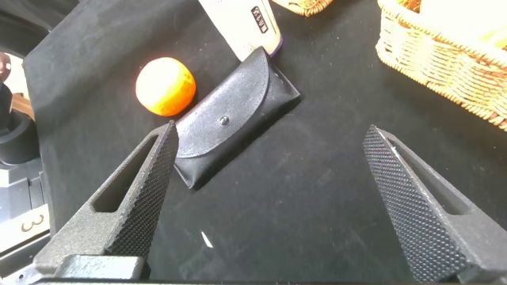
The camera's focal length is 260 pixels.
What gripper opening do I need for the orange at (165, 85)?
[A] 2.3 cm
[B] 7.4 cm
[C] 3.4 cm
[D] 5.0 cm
[B]
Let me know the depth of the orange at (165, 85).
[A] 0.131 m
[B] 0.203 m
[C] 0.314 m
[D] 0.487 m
[C]
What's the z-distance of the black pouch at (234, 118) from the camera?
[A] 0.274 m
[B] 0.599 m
[A]
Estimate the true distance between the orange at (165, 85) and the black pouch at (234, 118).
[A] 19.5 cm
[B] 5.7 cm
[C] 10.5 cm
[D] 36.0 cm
[C]
